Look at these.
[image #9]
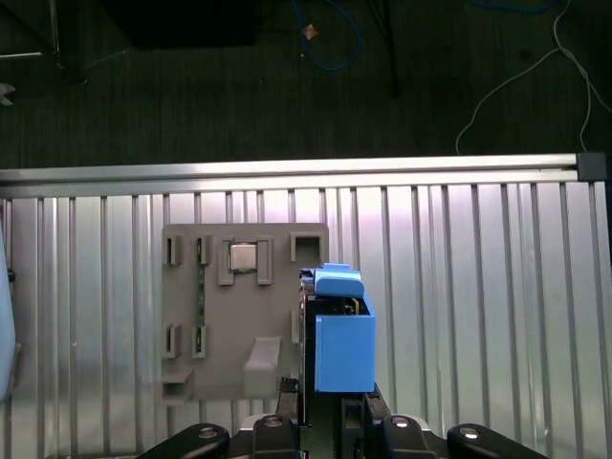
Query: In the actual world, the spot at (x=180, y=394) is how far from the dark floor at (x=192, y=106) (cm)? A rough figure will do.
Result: 107 centimeters
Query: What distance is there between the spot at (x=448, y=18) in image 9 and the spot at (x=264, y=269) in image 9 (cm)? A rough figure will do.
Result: 133 centimeters
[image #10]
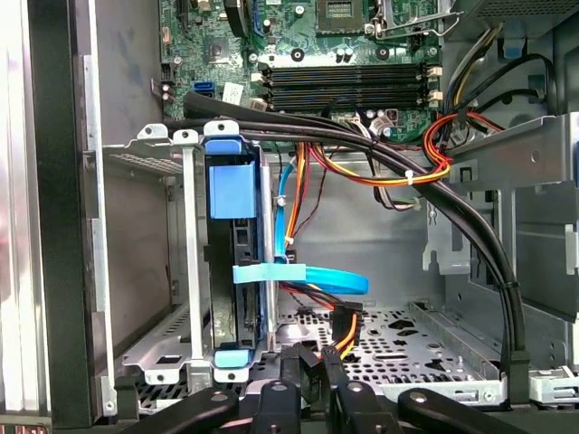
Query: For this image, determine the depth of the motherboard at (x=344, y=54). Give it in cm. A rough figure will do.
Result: 31 centimeters
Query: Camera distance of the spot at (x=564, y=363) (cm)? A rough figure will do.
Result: 18 centimeters
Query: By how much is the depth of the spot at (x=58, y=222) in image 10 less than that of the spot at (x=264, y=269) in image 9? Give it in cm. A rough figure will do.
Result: 30 centimeters
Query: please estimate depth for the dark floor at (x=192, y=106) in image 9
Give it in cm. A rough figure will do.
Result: 127 centimeters
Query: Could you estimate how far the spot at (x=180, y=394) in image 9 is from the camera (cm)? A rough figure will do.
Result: 43 centimeters
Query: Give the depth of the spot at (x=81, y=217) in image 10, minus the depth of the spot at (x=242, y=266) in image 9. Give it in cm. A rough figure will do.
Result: -30 centimeters
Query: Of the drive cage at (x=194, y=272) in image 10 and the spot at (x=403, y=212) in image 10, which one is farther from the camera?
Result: the spot at (x=403, y=212) in image 10
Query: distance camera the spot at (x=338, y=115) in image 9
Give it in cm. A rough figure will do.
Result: 130 centimeters
